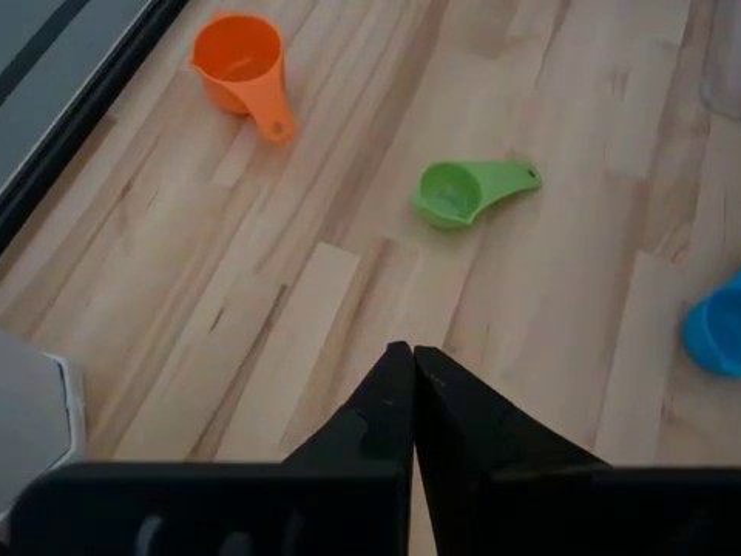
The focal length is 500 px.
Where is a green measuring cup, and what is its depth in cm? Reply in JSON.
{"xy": [462, 186], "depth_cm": 45.7}
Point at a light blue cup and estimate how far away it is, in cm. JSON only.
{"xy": [740, 334], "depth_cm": 41.1}
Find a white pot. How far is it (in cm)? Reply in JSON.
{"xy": [16, 430], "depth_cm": 29.9}
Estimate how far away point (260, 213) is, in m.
0.46
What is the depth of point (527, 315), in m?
0.43
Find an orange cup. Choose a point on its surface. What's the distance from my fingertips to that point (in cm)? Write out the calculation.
Where the fingertips would meet: pixel (417, 370), depth ≈ 11.0 cm
Orange cup: pixel (238, 51), depth ≈ 48.7 cm
Forward = object depth - fingertip depth = 48.7 - 11.0 = 37.7 cm
Right of the fingertips ≈ -14.0 cm
Down from the fingertips ≈ -24.5 cm
Total distance = √(forward² + right² + down²) = √(37.7² + (-14.0)² + (-24.5)²) = 47.1 cm
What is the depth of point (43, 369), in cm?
35.6
